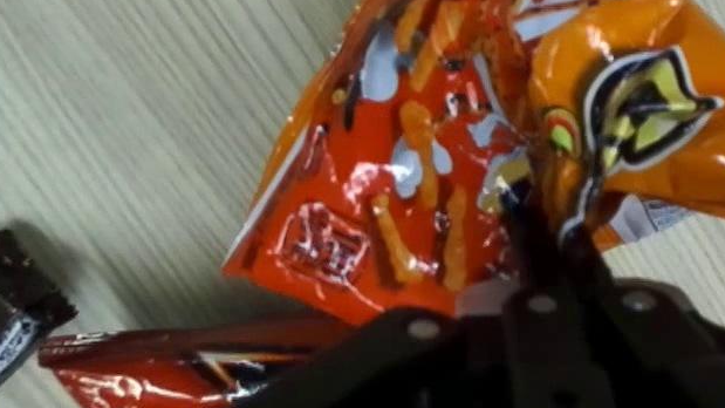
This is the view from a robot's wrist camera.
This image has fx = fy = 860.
- pixel (46, 308) to pixel (664, 250) straight line (mm): 207
- sensor-to-pixel (60, 15) distance (mm): 253
- pixel (527, 18) depth (from camera) (mm): 149
- depth to pixel (664, 250) (mm): 304
- distance between pixel (109, 96) and pixel (527, 18) (mm): 154
- shallower of pixel (89, 304) and pixel (355, 198): pixel (355, 198)
- pixel (109, 96) range from camera (mm): 262
- pixel (46, 308) depth value (mm): 258
